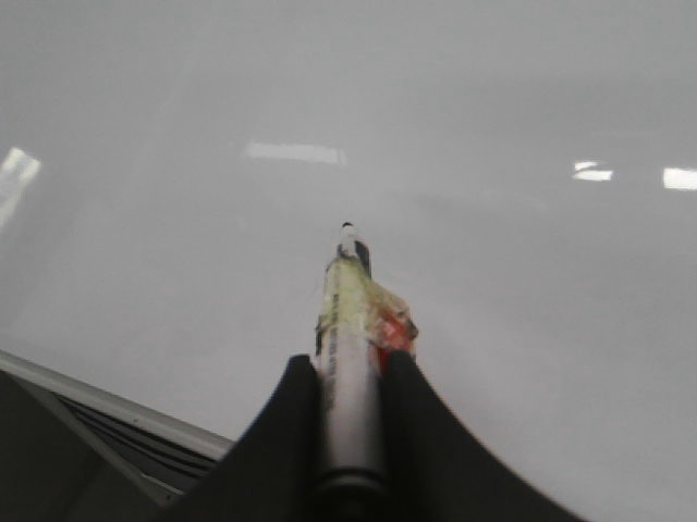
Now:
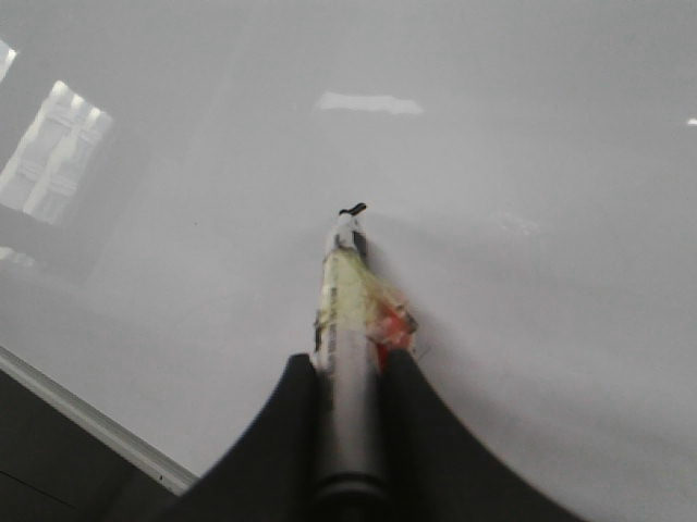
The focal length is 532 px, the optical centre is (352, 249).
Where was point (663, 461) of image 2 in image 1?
[447, 335]
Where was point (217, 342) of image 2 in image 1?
[191, 307]
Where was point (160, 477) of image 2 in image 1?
[143, 421]
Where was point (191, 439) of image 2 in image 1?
[170, 383]
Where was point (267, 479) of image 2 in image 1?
on the gripper
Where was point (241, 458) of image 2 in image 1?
on the gripper
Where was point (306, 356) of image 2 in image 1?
on the gripper
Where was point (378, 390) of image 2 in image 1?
on the gripper
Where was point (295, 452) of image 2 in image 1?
on the gripper
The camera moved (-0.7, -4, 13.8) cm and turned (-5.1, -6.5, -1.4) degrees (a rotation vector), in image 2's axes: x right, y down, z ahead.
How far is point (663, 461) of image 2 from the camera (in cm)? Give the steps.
In image 1: (447, 335)
Lens distortion: small
Corrected for the turn = (447, 335) rotated by (5.1, 6.5, 1.4) degrees = (508, 292)
Shift in y = 292 − 461 = -169 px
Pixels from centre = 292 − 249 = 43 px
Depth = (focal length × move down − pixels from centre × move ahead) ÷ shift = (532 × (-4) − 43 × 13.8) ÷ (-169) = (-2128 − 593.4) ÷ (-169) = -2721.4 ÷ (-169) = 16.1 cm
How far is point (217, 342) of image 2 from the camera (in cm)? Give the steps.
In image 1: (191, 307)
Lens distortion: small
Corrected for the turn = (191, 307) rotated by (5.1, 6.5, 1.4) degrees = (255, 255)
Shift in y = 255 − 342 = -87 px
Pixels from centre = 255 − 249 = 6 px
Depth = (focal length × move down − pixels from centre × move ahead) ÷ shift = (532 × (-4) − 6 × 13.8) ÷ (-87) = (-2128 − 82.8) ÷ (-87) = -2210.8 ÷ (-87) = 25.4 cm
